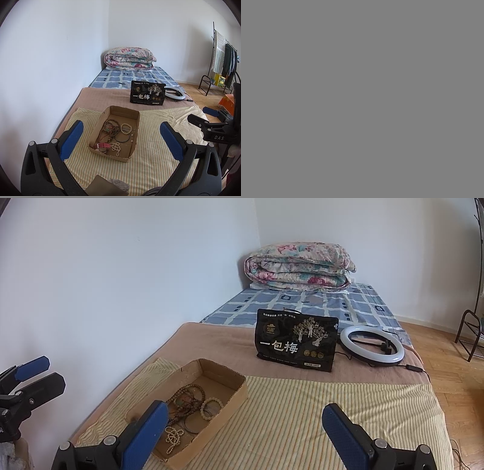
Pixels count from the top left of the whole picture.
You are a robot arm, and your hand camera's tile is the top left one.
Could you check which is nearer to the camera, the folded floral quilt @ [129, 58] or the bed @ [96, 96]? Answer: bed
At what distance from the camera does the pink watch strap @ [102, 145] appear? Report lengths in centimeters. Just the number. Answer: 29.5
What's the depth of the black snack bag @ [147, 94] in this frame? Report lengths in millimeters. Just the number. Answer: 593
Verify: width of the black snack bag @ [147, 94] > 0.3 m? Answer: no
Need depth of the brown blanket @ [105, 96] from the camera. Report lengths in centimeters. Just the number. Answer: 67.9
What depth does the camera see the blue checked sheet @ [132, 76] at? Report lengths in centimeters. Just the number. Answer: 110.0
